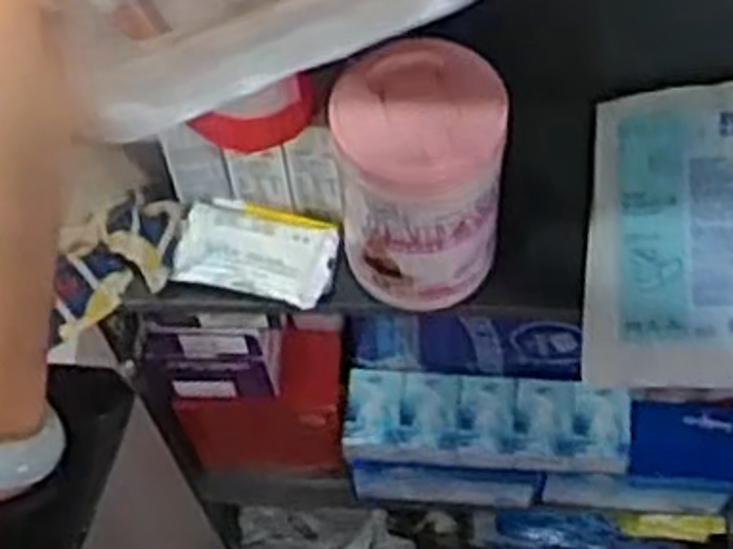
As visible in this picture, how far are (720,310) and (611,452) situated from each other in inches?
13.70

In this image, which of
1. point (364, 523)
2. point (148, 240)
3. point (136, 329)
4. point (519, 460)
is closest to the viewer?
point (148, 240)

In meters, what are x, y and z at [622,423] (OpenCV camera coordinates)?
(0.238, 0.139, 1.127)

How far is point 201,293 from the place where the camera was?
32.93 inches

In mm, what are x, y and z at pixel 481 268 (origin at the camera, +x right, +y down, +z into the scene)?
(77, -4, 819)

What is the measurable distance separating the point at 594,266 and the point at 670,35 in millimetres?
284

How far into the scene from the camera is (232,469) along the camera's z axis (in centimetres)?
125.3

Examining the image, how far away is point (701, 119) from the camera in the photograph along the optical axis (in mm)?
859

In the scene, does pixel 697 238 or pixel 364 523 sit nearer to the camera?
pixel 697 238

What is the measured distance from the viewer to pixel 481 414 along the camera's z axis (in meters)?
1.131

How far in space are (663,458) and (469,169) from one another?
58.8cm

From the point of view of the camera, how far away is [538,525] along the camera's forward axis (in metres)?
1.588

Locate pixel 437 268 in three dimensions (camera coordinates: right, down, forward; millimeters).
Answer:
(45, -4, 778)

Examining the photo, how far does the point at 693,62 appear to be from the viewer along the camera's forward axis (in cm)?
102.4

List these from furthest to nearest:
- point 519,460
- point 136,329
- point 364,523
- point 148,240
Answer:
point 364,523 > point 519,460 > point 136,329 > point 148,240

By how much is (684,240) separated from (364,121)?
265 millimetres

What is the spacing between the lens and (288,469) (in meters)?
1.250

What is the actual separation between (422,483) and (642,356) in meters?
0.447

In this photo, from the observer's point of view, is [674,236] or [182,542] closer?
[674,236]

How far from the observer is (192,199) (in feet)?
2.792

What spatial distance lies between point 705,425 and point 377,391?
0.325m

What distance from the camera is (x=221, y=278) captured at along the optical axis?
32.32 inches

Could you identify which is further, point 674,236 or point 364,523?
point 364,523
